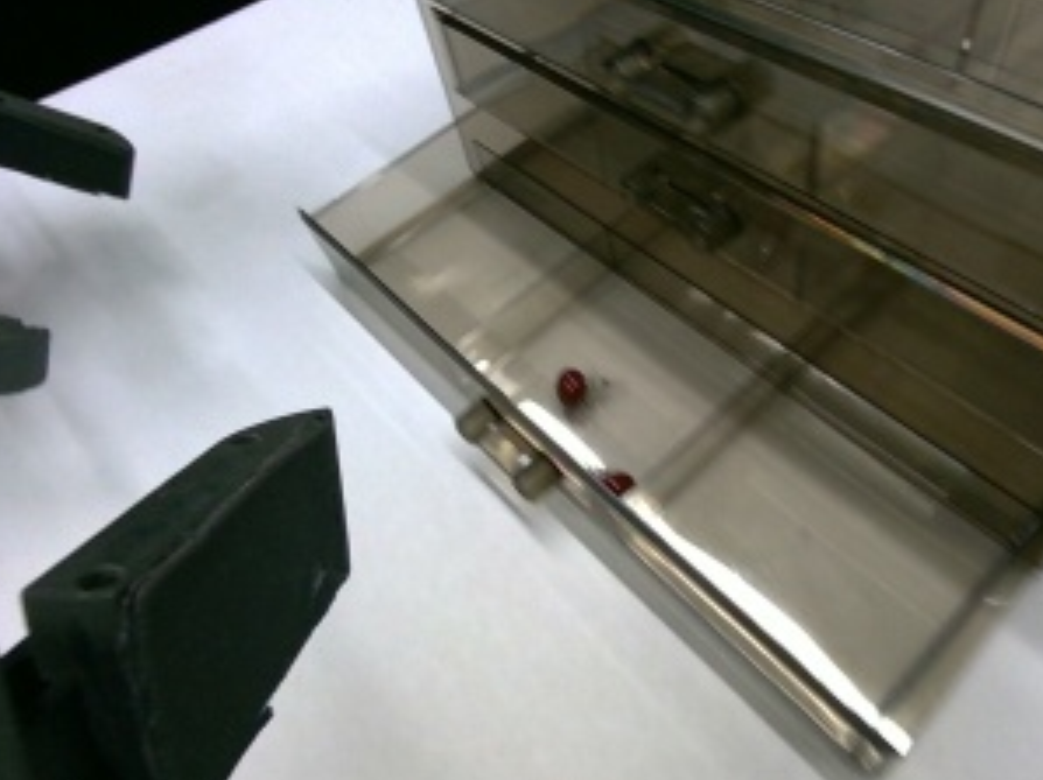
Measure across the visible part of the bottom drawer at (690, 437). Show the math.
Real size ≈ 22.4 cm
Endpoints: (369, 180), (959, 653)
Apparent size = √((959 − 369)² + (653 − 180)²) = 756 px
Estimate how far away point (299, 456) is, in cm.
8.1
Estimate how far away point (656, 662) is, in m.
0.179
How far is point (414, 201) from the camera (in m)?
0.274
